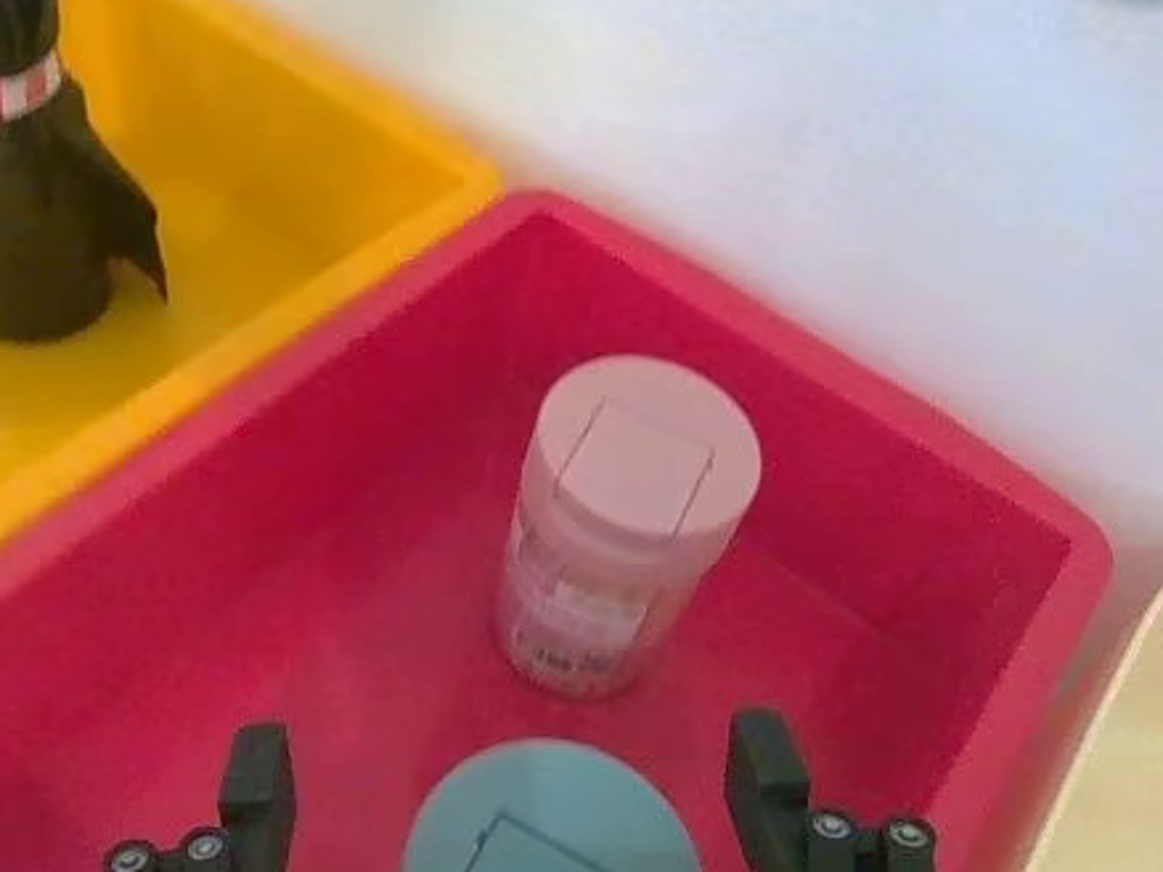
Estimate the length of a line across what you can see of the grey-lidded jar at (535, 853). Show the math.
True size ≈ 4.8 cm
Opposite edges: (407, 851), (696, 857)
Apparent size = √((696 − 407)² + (857 − 851)²) = 289 px
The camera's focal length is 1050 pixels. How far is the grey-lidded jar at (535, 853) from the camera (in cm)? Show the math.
Depth = focal length × true size ÷ apparent size = 1050 × 4.8 ÷ 289 = 17.4 cm
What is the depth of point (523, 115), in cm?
32.1
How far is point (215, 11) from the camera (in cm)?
32.7
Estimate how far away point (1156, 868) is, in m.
0.272
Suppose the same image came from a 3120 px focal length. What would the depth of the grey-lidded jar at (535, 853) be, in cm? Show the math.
Depth = focal length × true size ÷ apparent size = 3120 × 4.8 ÷ 289 = 51.8 cm
